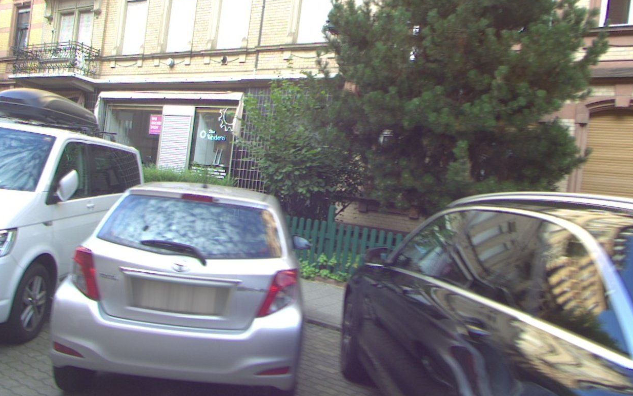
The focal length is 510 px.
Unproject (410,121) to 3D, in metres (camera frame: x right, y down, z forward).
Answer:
(1.38, -1.08, 7.57)

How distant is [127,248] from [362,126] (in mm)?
5773

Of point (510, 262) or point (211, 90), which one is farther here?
point (211, 90)

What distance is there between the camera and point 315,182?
936 centimetres

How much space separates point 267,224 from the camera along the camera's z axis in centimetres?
343

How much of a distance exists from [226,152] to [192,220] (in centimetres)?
1323

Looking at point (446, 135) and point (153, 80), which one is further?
point (153, 80)

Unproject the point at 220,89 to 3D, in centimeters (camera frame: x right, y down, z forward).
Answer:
(-280, -304, 1469)

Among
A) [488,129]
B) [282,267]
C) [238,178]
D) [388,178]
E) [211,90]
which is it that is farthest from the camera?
[211,90]

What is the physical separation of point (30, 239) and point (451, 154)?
6.37 metres

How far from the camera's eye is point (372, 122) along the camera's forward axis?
8.25 metres

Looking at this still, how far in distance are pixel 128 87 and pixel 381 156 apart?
37.3ft

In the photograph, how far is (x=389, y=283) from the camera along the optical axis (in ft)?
12.0

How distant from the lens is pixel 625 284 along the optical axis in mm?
1606

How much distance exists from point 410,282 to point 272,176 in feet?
22.4

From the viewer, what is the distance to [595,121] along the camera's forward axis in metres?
10.4

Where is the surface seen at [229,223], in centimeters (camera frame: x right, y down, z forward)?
(-60, 17, 349)

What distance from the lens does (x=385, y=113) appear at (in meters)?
7.87

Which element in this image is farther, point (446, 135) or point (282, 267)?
point (446, 135)

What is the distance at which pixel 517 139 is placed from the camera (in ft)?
26.1

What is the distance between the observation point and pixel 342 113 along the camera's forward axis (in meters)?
8.59

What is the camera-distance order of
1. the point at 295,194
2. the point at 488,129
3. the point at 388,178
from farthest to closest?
1. the point at 295,194
2. the point at 388,178
3. the point at 488,129

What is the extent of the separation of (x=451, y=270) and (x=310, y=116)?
21.6ft
